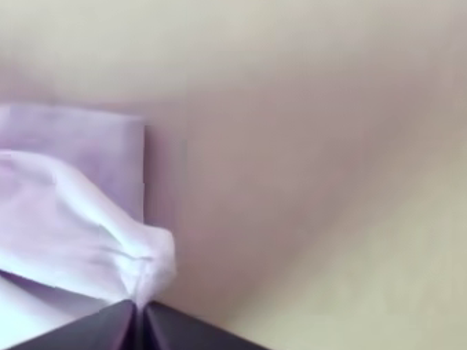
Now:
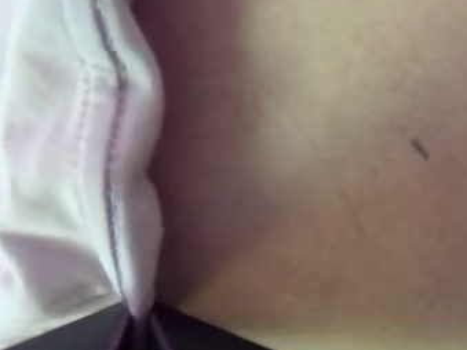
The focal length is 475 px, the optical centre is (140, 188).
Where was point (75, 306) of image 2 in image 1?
out of view
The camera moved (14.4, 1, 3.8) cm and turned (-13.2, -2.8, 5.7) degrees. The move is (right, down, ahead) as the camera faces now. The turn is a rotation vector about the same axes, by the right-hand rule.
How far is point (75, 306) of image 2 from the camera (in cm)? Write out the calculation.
In image 1: out of view, so can't triangulate
Depth by eye: about 12.0 cm
